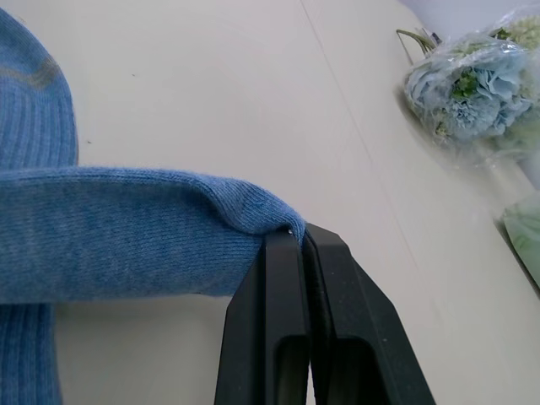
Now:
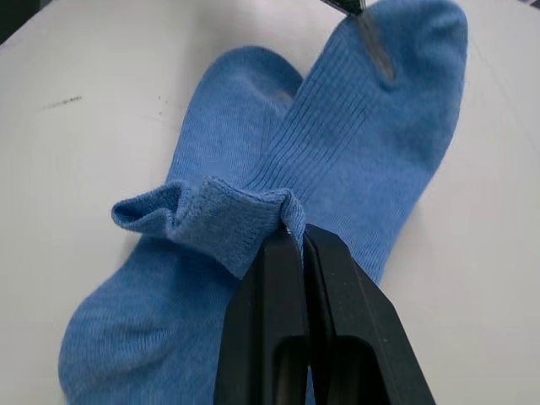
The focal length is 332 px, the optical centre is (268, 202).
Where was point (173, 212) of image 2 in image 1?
moved
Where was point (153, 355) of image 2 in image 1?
out of view
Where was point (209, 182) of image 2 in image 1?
moved
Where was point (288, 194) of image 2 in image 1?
moved
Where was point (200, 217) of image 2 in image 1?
moved
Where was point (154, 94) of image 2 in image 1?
out of view
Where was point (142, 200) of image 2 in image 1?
moved
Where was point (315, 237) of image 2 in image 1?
on the gripper
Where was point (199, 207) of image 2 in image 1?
moved
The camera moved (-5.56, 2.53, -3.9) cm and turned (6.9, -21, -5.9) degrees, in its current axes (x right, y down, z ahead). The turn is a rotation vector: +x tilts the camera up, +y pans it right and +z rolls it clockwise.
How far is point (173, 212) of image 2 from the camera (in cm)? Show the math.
Match in image 1: it moved, so can't triangulate
Depth ≈ 9.7 cm
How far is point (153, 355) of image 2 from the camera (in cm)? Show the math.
Match in image 1: out of view, so can't triangulate
Depth ≈ 9.1 cm
